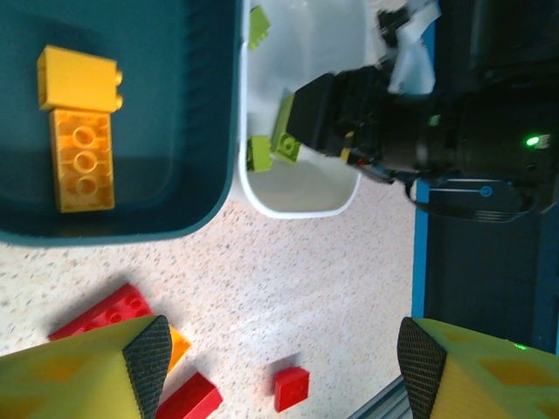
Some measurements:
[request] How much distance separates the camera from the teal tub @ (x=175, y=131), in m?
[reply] 0.281
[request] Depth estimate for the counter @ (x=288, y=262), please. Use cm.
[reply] 39.0
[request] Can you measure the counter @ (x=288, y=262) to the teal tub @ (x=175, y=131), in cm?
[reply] 19.2
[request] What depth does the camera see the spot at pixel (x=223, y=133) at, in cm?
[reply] 25.0
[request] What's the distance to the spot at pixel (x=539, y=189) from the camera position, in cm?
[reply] 19.0
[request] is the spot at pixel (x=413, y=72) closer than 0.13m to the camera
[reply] no
